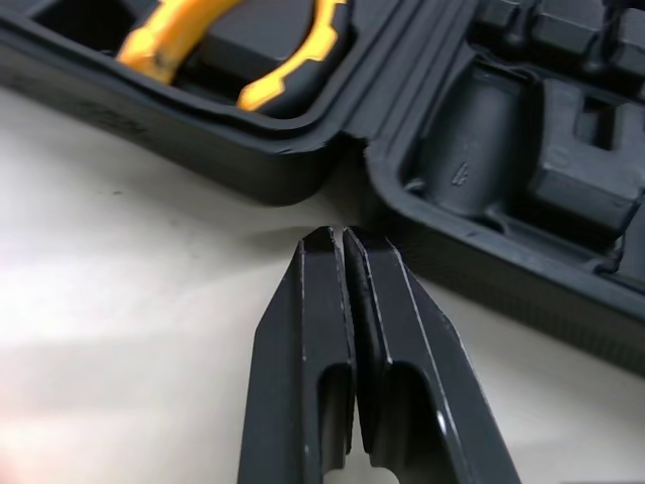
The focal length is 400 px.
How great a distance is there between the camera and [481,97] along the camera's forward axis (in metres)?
0.120

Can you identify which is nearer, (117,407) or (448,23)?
(117,407)

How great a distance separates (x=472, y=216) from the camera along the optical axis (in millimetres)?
99

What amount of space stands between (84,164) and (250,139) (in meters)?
0.063

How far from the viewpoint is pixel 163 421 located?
8.8cm

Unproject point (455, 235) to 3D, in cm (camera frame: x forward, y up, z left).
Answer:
(8.0, 0.1, -2.7)

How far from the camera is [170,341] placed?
0.313 ft

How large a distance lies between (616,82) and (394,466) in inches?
5.39

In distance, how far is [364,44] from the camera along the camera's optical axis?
0.343 ft

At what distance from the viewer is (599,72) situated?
127 millimetres

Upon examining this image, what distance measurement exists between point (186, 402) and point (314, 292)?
0.155 feet

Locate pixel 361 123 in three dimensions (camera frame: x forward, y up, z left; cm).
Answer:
(9.3, 2.8, -0.9)

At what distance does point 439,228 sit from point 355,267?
0.020 m

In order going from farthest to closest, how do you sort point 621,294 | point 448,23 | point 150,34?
point 448,23 > point 150,34 > point 621,294

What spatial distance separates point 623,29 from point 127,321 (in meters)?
0.176

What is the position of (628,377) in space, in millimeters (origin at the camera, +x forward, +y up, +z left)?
(99, -35, -77)

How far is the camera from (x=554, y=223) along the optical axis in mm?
98

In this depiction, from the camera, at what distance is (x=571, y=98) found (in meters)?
0.112

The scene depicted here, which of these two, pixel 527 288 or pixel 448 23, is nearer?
pixel 527 288

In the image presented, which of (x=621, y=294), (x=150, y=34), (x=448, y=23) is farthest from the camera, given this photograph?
(x=448, y=23)

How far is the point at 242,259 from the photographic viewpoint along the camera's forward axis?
0.345 ft

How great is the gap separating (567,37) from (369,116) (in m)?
0.084
